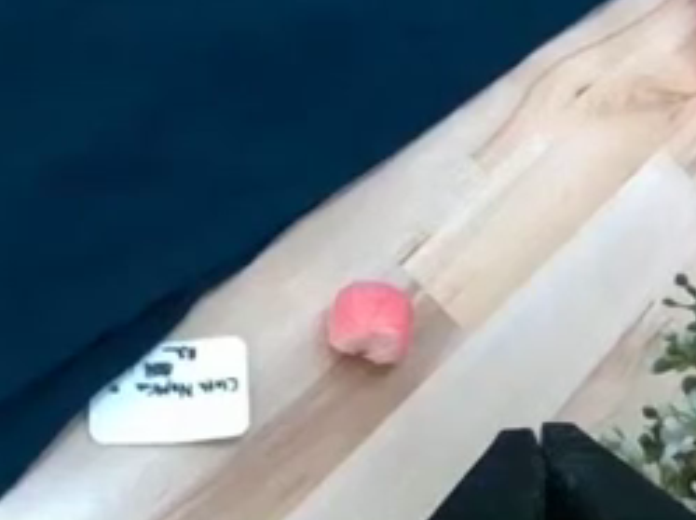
The side of the image the dark blue cloth seen at (163, 107) must move toward to reach the small pink fruit seen at (370, 322) is the right.
Looking at the image, the small pink fruit seen at (370, 322) is positioned relative to the dark blue cloth seen at (163, 107) in this vertical direction: down.
